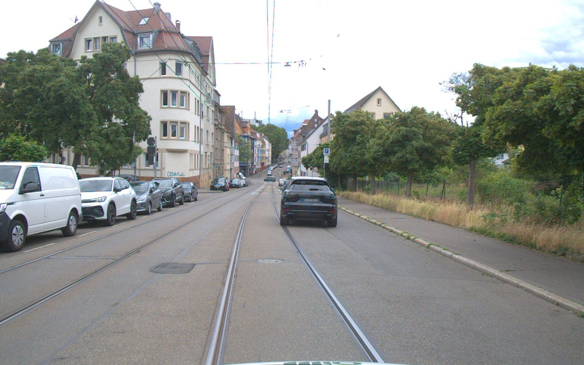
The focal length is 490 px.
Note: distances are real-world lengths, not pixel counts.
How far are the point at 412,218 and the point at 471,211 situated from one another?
3.91m

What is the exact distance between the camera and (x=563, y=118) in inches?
363

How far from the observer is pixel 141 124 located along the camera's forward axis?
92.3 ft

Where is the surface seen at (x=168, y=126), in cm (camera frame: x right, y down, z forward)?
(-1424, -561, 5444)

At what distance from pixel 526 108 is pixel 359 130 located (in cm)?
2164

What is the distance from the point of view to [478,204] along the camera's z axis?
16.9m

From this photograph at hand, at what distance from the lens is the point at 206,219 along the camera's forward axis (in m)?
18.5

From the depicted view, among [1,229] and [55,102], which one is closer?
[1,229]

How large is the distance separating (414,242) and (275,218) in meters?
6.86

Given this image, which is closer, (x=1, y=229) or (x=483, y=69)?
(x=1, y=229)

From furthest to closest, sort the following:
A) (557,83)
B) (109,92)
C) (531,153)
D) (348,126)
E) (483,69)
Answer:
(348,126)
(109,92)
(483,69)
(531,153)
(557,83)

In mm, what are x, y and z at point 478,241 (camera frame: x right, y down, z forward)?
(4904, 1600, 13246)

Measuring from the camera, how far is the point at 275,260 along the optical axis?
966 centimetres

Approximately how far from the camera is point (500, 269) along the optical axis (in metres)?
9.25

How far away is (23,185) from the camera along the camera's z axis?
11.1 m

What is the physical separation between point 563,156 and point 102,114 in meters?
26.8

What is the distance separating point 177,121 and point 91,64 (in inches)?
1079

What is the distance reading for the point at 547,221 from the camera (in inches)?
520

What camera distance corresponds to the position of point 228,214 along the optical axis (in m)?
21.4

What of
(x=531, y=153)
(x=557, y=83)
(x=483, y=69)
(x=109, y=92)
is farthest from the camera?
(x=109, y=92)

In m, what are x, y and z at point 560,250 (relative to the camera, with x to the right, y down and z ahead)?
(5.95, 1.52, 11.09)

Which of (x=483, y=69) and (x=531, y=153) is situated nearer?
(x=531, y=153)

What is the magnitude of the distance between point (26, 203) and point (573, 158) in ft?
39.2
